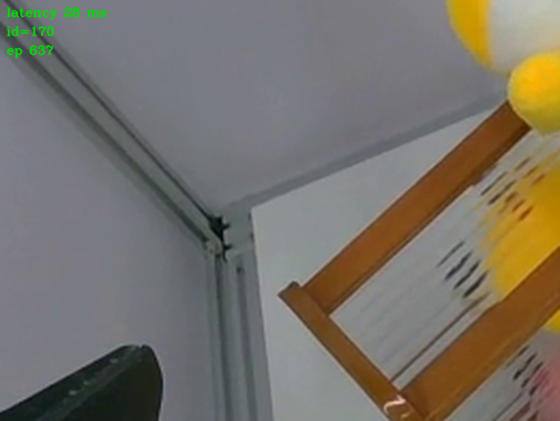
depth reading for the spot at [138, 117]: 84 cm
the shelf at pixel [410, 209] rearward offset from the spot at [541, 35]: 10 cm
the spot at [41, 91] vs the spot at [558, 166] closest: The spot at [558, 166]
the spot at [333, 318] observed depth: 41 cm
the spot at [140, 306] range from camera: 77 cm
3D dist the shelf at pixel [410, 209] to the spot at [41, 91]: 46 cm
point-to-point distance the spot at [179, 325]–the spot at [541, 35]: 57 cm
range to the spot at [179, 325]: 82 cm
